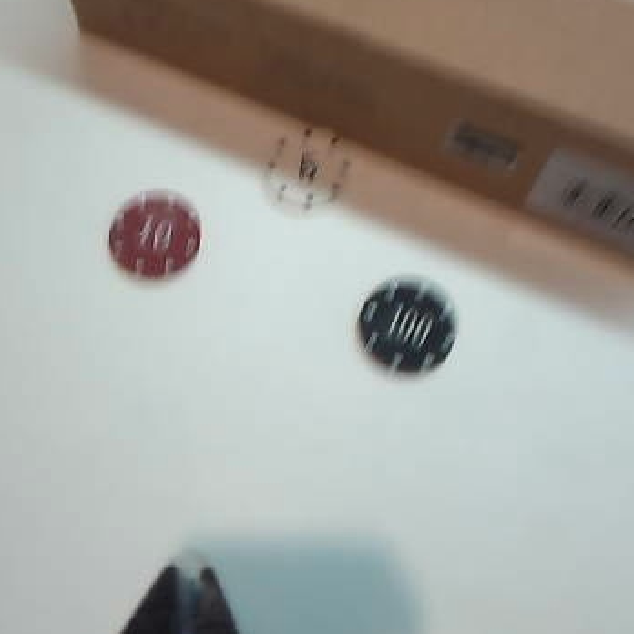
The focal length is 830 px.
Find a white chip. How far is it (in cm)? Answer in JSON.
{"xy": [305, 168], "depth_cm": 35.8}
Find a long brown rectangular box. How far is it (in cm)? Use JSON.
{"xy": [438, 42], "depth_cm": 30.0}
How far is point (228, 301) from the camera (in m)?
0.34
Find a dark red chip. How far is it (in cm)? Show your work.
Position in the image: (155, 235)
Edges: (108, 235), (201, 235)
Apparent size = 201 - 108 = 93 px
Real size ≈ 3.9 cm
Depth = focal length × real size / apparent size = 830 × 3.9 / 93 = 34.8 cm
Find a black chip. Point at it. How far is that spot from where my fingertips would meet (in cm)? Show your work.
Where the fingertips would meet: pixel (188, 569), depth ≈ 9.6 cm
Black chip: pixel (410, 323), depth ≈ 33.0 cm
Ahead = object depth - fingertip depth = 33.0 - 9.6 = 23.4 cm
Right of the fingertips ≈ 6.7 cm
Down from the fingertips ≈ -0.7 cm
Distance = √(ahead² + right² + down²) = √(23.4² + 6.7² + (-0.7)²) = 24.4 cm
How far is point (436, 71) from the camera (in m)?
0.30
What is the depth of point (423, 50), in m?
0.30
